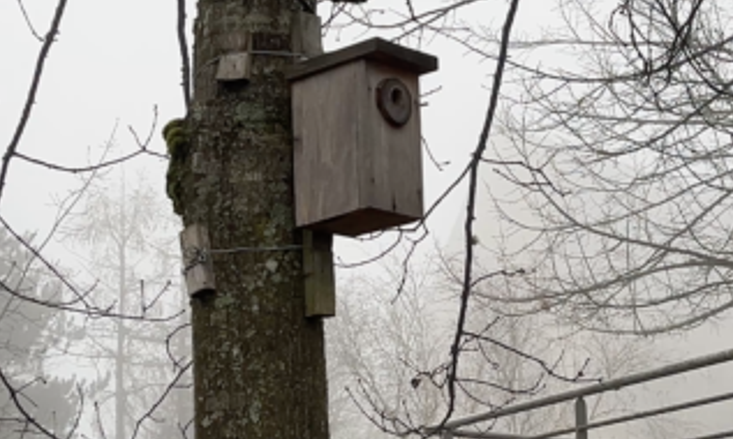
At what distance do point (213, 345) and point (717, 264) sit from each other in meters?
11.0

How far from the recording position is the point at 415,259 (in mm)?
33804

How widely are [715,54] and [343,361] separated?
17095mm

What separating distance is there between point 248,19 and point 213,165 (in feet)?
1.24

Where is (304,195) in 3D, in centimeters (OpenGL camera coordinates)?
(-15, 6, -358)

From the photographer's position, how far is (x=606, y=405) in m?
29.2

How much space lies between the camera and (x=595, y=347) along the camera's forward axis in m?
29.2

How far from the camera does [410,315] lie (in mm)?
29833

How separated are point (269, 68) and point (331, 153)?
0.28 meters

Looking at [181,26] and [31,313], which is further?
[31,313]

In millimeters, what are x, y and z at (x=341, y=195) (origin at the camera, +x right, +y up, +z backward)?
(-60, 57, -3573)

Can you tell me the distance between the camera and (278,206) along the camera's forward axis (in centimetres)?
358

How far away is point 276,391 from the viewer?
11.0 ft

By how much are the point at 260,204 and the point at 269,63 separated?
367 mm

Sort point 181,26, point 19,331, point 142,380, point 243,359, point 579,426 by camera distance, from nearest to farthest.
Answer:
1. point 243,359
2. point 181,26
3. point 579,426
4. point 19,331
5. point 142,380

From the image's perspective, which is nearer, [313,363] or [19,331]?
[313,363]

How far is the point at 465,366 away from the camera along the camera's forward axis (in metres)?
31.5

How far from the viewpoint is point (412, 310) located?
29.3m

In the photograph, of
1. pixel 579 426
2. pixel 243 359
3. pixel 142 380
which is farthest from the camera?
pixel 142 380

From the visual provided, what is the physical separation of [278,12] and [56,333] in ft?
101

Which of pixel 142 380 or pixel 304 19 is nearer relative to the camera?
pixel 304 19

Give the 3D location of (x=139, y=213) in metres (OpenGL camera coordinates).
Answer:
(-5.95, 0.15, -39.66)

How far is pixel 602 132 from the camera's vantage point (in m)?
13.9
